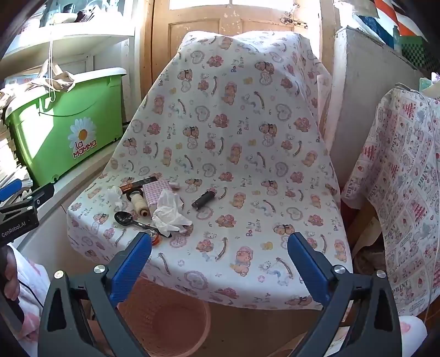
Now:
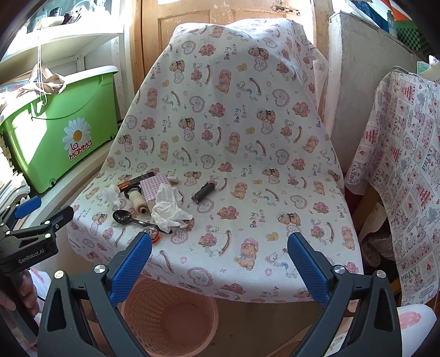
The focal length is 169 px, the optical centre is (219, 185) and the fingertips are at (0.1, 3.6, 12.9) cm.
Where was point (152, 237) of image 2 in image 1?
[152, 240]
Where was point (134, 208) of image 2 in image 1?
[135, 210]
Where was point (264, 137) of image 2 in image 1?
[264, 150]
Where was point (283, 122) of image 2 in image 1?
[284, 136]
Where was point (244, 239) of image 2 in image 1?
[239, 247]
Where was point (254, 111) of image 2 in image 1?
[256, 123]
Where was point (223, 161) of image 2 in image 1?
[224, 171]
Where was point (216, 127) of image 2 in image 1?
[219, 137]
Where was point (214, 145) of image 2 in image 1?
[216, 154]
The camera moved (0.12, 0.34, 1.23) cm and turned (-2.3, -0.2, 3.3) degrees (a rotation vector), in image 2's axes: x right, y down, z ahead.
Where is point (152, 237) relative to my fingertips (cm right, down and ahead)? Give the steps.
In image 1: (152, 240)
Lens distortion: small
With the camera's turn undone = (152, 240) rotated by (2.3, 0.2, -3.3) degrees = (157, 236)
Parallax in x = 157 − 152 = 5 px, too small to triangulate
Depth ≈ 21.8 cm
Right of the camera ≈ -9.6 cm
Down from the camera ≈ 7.5 cm
From the fingertips = (right, down, depth) − fingertips = (-9.6, 7.5, 21.8) − (0.1, 3.6, 12.9) = (-9.7, 3.9, 8.9) cm
Would closing now pinch that exact spot? no
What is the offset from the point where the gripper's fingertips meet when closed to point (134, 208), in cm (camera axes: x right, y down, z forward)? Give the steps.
In image 1: (135, 210)
Lens distortion: too large to triangulate
Depth ≈ 27.6 cm
Right of the camera ≈ -15.5 cm
Down from the camera ≈ 4.1 cm
From the fingertips = (right, down, depth) − fingertips = (-15.5, 4.1, 27.6) − (0.1, 3.6, 12.9) = (-15.6, 0.5, 14.7) cm
Would closing now pinch that exact spot? no
